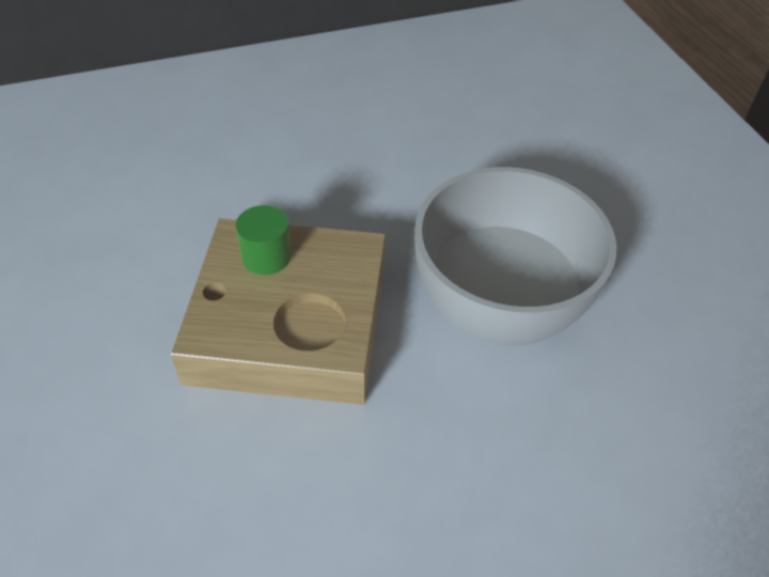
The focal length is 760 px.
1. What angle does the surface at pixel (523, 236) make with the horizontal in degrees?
2
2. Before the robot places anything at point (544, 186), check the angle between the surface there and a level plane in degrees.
87
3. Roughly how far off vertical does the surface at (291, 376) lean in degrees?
0
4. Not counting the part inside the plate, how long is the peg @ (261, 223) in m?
0.03
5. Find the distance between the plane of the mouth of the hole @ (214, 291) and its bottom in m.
0.01
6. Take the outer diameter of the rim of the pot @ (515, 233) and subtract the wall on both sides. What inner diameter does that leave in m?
0.11
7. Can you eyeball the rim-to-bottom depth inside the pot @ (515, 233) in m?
0.04
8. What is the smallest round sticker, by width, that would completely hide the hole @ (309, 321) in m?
0.04
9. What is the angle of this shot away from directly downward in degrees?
40
